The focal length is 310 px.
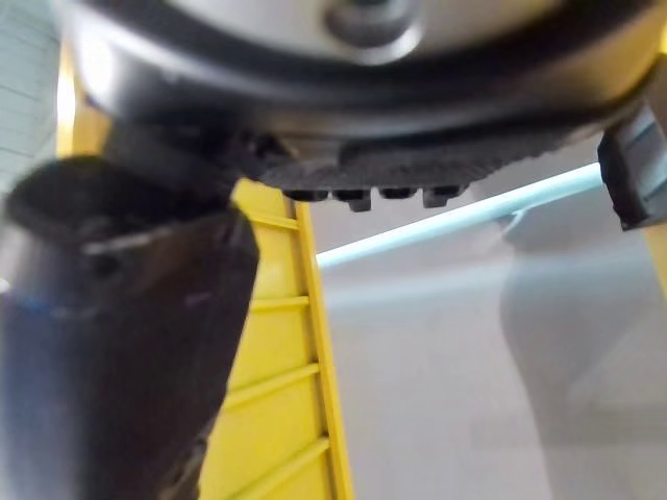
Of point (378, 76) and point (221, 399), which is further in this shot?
point (221, 399)

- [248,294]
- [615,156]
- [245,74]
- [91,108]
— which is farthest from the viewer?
[615,156]

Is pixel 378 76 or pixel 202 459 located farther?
pixel 202 459

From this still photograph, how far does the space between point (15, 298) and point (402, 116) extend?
2.53 inches

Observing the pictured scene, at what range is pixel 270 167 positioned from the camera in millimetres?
60

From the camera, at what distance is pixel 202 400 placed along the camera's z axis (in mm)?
66

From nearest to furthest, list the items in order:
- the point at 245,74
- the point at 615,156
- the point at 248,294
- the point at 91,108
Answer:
the point at 245,74 < the point at 248,294 < the point at 91,108 < the point at 615,156

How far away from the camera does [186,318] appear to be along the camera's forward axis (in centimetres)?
5.4

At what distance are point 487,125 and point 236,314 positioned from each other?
0.059 m

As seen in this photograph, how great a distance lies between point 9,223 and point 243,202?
11.7 centimetres

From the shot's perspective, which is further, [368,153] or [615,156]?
[615,156]

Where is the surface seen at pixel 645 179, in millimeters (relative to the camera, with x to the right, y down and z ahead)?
(134, -34, 138)

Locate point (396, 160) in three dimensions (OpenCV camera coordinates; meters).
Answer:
(0.011, -0.018, 0.061)

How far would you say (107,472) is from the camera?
5.3 centimetres

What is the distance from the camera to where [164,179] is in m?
0.055

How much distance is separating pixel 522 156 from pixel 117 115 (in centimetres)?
7.2

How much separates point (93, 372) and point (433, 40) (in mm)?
72

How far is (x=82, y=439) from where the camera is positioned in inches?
2.07

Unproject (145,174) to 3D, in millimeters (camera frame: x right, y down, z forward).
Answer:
(-34, -14, 56)

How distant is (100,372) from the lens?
0.152 feet

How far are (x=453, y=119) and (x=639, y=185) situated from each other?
14.3 cm

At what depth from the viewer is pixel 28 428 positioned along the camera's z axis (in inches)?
2.17

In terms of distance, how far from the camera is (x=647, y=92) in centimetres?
5.4
